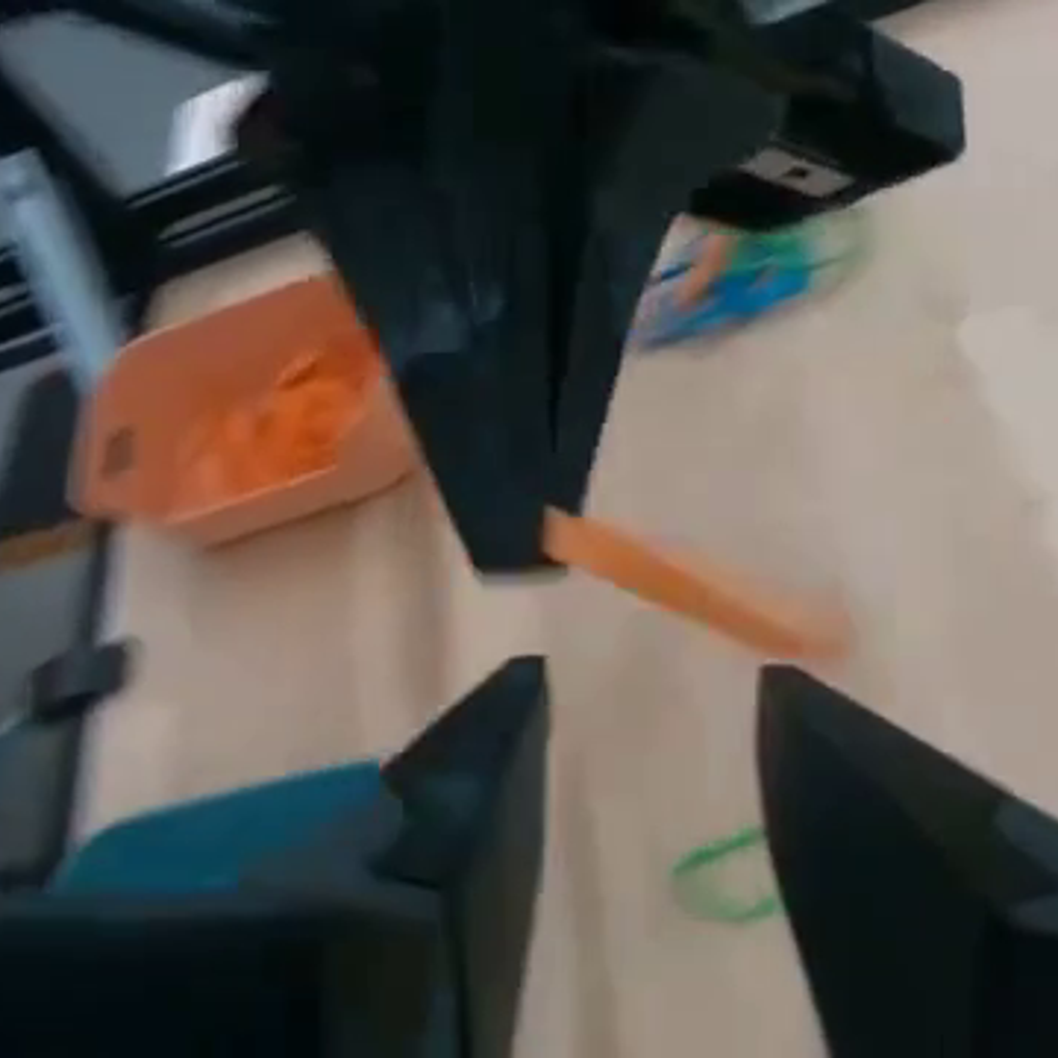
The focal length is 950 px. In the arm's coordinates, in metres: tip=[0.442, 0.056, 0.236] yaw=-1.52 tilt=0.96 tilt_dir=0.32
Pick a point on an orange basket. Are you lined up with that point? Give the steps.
Orange basket: at (210, 465)
Going straight down, the gripper lands at: (874, 963)
Gap right in the image ≈ -0.278 m
Gap up in the image ≈ 0.236 m
Image right, in the arm's axes = (cos(yaw), sin(yaw)) = (cos(-1.52), sin(-1.52)) = (0.051, -0.999)
Image up, in the arm's axes = (-sin(yaw), cos(yaw)) = (0.999, 0.051)
Move = gap right × image right + gap up × image up = -0.278 × (0.051, -0.999) + 0.236 × (0.999, 0.051) = (0.222, 0.290) m
New position = tip + move = (0.442, 0.056) + (0.222, 0.290) = (0.664, 0.346) m
Distance to move = √(0.222² + 0.290²) = 0.365 m
Lined up (within 0.02 m)? 0.365 ≥ 0.02, so no
